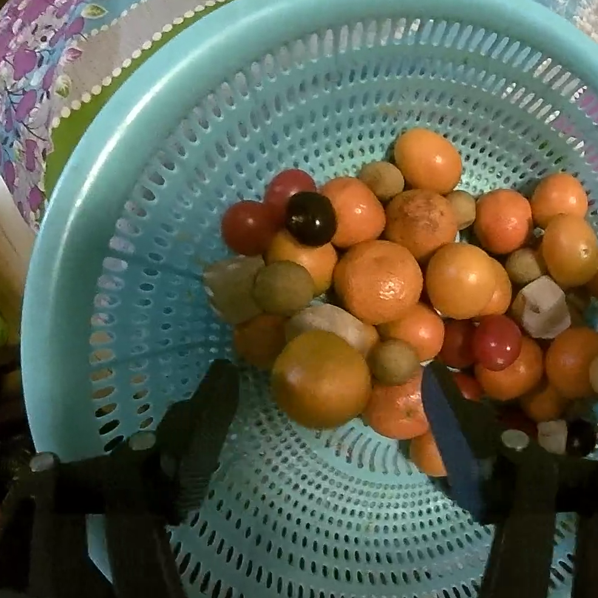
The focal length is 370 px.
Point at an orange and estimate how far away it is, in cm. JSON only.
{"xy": [377, 277], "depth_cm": 17.3}
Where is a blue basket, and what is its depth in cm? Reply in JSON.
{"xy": [320, 543], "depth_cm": 18.2}
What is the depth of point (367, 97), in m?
0.175
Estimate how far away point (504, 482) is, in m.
0.064
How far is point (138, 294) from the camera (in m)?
0.133
